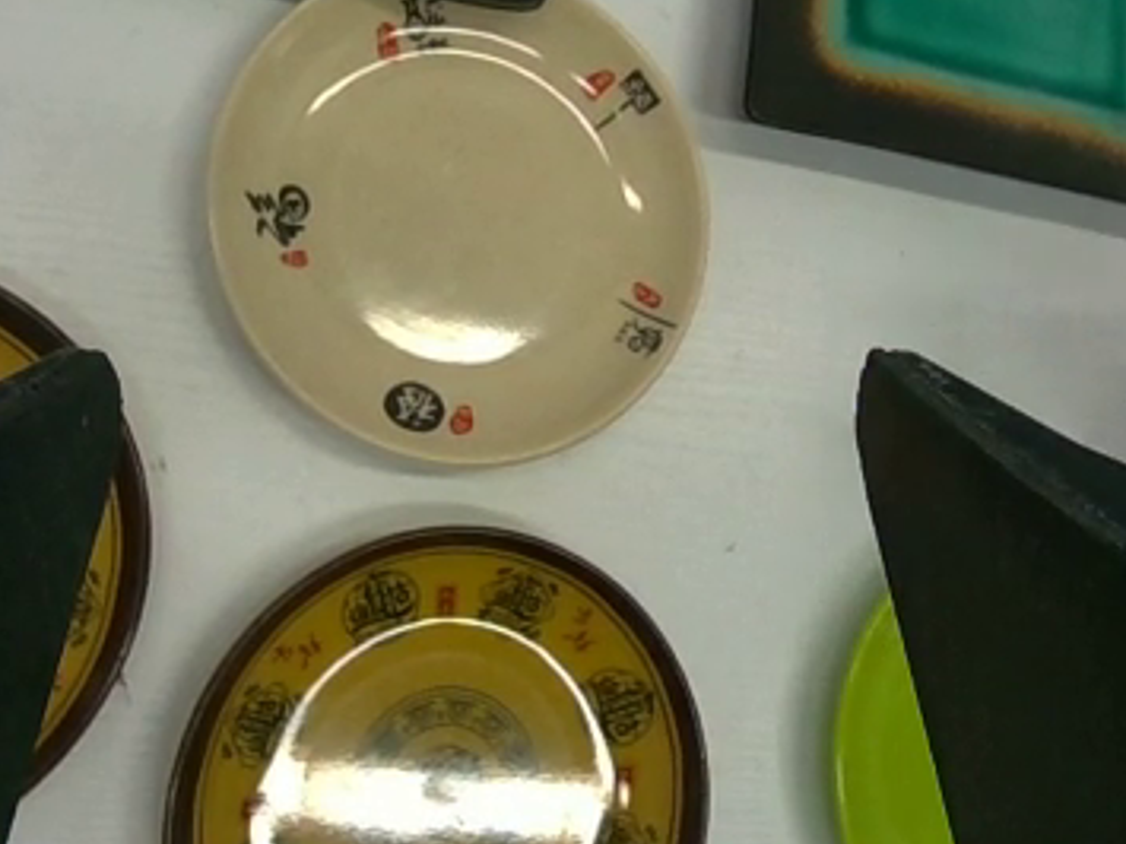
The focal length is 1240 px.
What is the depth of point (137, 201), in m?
0.345
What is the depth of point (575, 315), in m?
0.375
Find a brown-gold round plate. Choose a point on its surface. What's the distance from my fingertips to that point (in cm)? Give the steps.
Where the fingertips would meet: pixel (482, 378), depth ≈ 14.9 cm
Brown-gold round plate: pixel (442, 772), depth ≈ 34.0 cm
Ahead = object depth − fingertip depth = 34.0 − 14.9 = 19.1 cm
Right of the fingertips ≈ -1.9 cm
Down from the fingertips ≈ 13.0 cm
Total distance = √(ahead² + right² + down²) = √(19.1² + (-1.9)² + 13.0²) = 23.2 cm
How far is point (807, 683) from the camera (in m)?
0.381
